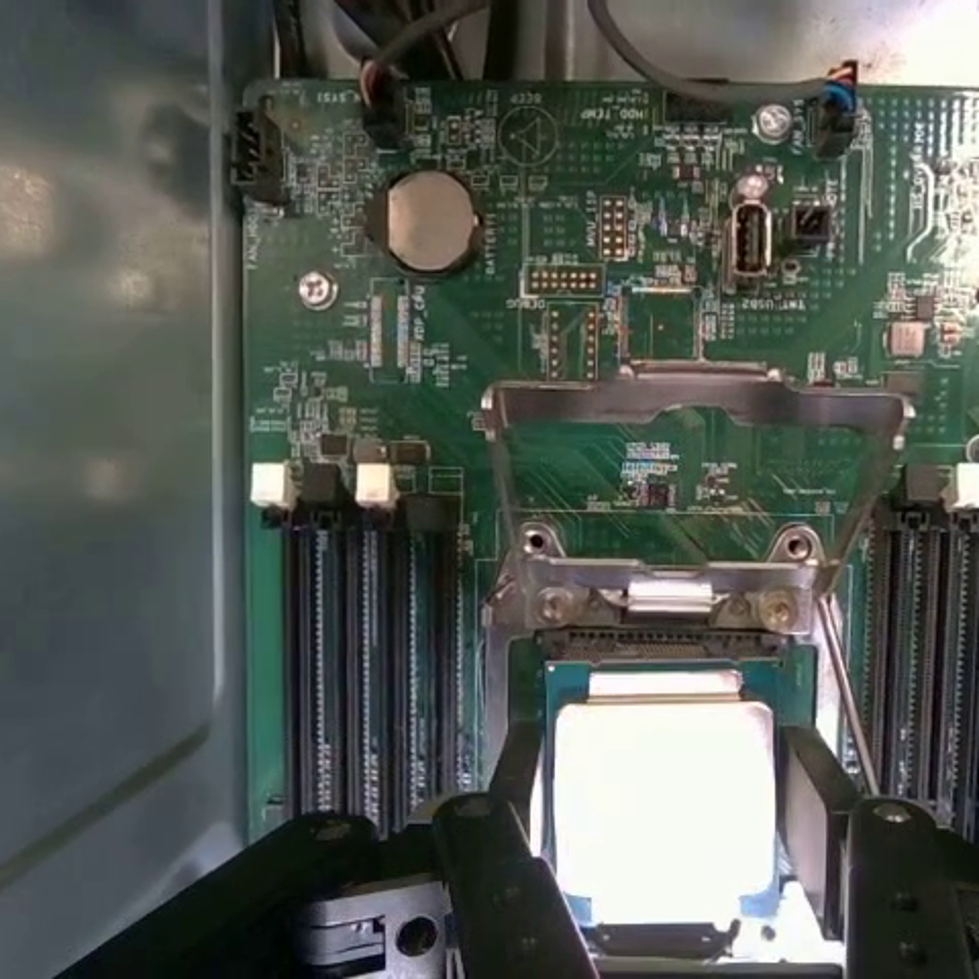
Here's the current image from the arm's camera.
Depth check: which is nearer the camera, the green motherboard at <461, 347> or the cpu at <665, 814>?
the cpu

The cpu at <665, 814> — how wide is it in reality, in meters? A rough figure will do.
~0.04m

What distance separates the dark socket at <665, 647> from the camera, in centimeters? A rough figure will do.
~17cm

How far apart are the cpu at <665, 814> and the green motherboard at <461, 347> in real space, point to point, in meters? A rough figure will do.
~0.10m

